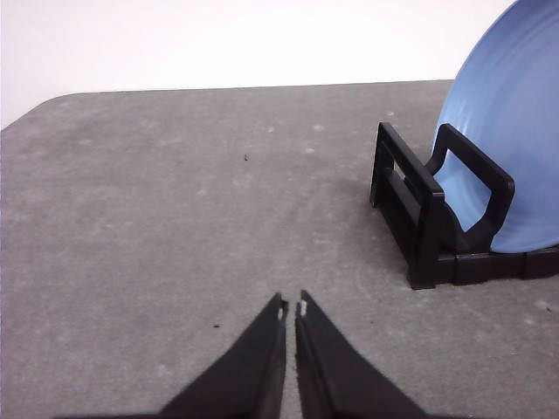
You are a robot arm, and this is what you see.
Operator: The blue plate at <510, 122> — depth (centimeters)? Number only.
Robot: 32.2
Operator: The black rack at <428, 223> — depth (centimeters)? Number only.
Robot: 25.4
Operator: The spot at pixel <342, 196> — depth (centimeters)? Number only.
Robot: 38.9
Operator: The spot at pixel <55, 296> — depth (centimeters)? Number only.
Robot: 28.6
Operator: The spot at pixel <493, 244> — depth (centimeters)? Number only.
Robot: 27.6
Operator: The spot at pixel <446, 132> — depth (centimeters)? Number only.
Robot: 32.9
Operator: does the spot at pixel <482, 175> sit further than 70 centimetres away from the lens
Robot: no
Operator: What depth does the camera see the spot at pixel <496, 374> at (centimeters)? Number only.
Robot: 22.6
